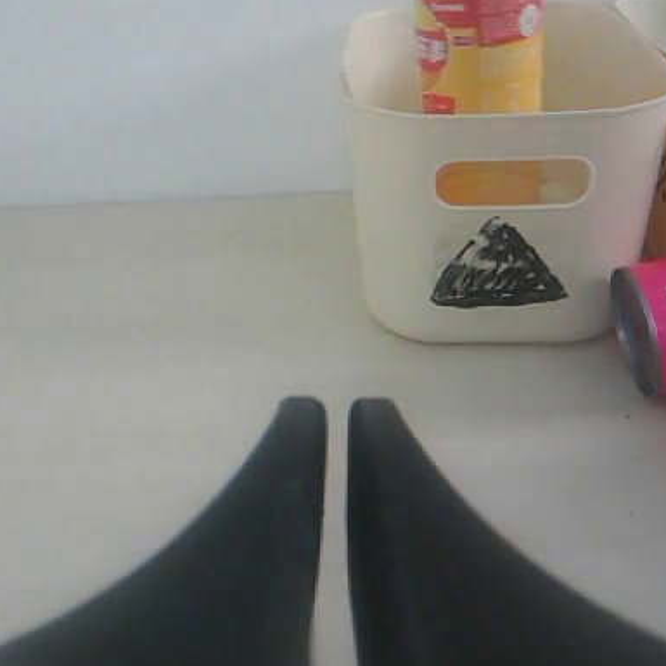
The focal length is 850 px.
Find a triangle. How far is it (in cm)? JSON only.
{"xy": [497, 268], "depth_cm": 45.6}
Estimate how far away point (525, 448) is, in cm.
41.2
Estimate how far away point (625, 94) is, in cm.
53.1
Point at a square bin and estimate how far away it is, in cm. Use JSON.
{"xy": [497, 220], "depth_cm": 43.8}
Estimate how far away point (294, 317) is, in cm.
52.7
